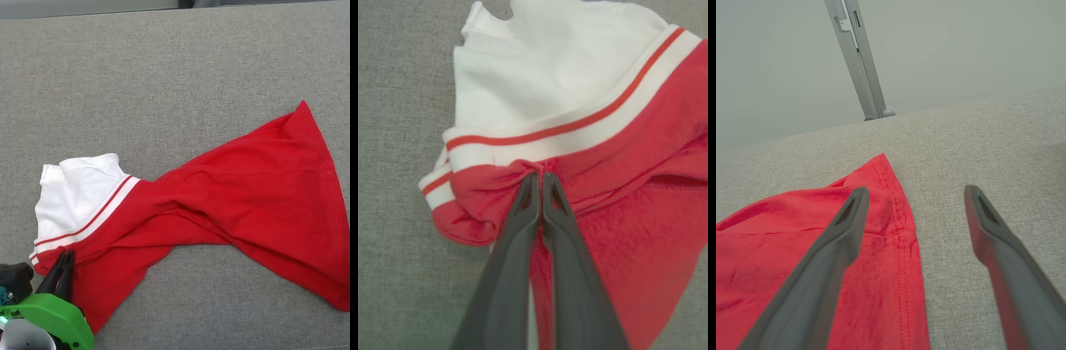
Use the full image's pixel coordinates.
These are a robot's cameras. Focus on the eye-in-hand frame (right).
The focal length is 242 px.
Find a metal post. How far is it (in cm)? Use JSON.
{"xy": [854, 59], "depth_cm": 63.9}
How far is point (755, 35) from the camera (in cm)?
59.4
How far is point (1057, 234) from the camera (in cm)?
18.3
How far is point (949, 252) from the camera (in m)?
0.189
